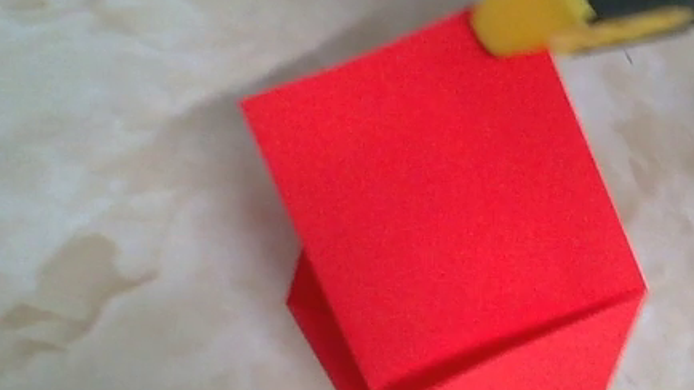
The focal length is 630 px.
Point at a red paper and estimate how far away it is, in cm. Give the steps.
Position in the image: (467, 290)
Endpoints: (331, 379), (630, 253)
Span in the image = √((630 − 331)² + (379 − 253)²) = 324 px
Actual span ≈ 10.8 cm
Distance = focal length × actual span / span in the image = 630 × 10.8 / 324 = 21.0 cm
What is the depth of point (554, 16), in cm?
17.6
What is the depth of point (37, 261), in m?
0.196
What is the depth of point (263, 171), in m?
0.233
